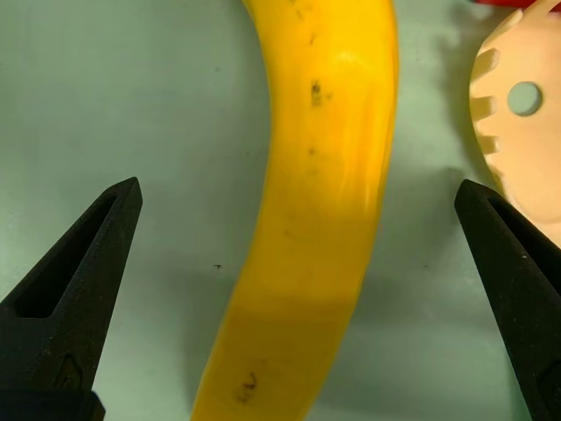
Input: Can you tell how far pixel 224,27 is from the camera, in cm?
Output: 12.6 centimetres.
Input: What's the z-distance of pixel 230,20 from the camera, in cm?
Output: 12.5 centimetres.
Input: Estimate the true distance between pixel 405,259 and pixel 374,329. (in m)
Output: 0.026 metres.
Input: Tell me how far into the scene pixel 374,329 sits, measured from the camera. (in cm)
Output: 14.1 centimetres.
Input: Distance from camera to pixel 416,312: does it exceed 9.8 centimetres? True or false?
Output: True.
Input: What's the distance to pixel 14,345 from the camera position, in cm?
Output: 6.5 centimetres.
